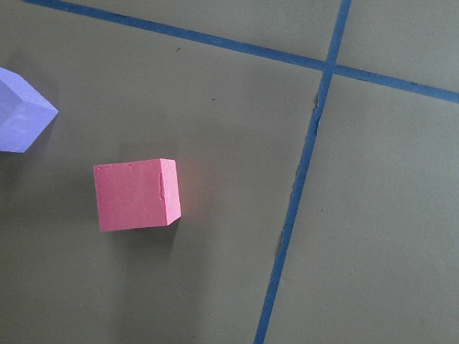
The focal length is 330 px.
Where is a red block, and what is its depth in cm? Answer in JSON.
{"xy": [135, 194], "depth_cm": 29.3}
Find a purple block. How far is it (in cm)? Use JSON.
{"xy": [21, 112], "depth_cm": 31.1}
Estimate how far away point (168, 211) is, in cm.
29.9
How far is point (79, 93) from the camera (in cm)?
35.9
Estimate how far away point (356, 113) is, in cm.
35.0
